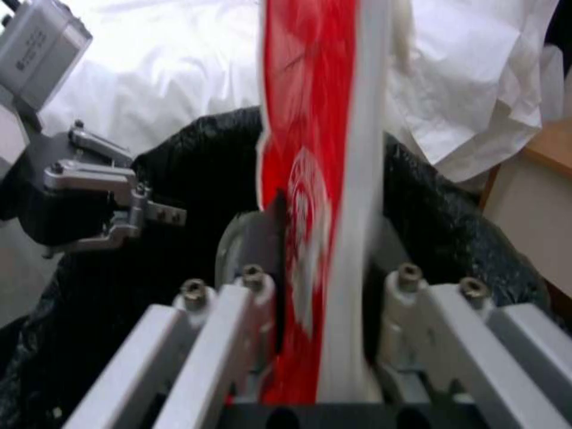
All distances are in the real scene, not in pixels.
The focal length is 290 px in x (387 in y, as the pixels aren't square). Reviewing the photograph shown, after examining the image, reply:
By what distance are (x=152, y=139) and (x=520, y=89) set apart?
1.779 ft

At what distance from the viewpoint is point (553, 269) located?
50.6 cm

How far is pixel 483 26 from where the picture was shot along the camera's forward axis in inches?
16.48

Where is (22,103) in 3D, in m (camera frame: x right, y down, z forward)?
(-0.158, -0.050, 0.170)

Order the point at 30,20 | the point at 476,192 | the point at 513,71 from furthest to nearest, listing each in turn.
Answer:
the point at 476,192
the point at 513,71
the point at 30,20

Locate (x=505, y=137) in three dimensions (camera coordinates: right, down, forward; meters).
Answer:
(0.371, -0.100, 0.489)

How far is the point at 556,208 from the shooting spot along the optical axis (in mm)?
486

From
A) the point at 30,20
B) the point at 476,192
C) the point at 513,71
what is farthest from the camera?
the point at 476,192

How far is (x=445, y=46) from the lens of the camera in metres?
0.424

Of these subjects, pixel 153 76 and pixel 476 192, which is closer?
pixel 153 76

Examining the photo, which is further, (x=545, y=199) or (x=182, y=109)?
(x=545, y=199)

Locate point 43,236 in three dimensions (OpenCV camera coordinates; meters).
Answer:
(-0.153, 0.010, 0.178)

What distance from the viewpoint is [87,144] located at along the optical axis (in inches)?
8.20

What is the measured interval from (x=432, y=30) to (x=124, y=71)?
43.1 centimetres

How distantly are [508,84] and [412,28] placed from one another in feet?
0.510

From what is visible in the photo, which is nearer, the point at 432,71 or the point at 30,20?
the point at 30,20

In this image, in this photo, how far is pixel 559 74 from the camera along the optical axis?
0.711 meters

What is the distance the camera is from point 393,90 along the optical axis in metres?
0.456

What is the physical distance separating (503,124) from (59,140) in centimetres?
58.9

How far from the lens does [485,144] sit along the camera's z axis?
1.632 feet

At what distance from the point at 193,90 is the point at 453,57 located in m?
0.370

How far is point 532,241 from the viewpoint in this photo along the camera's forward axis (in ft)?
1.728
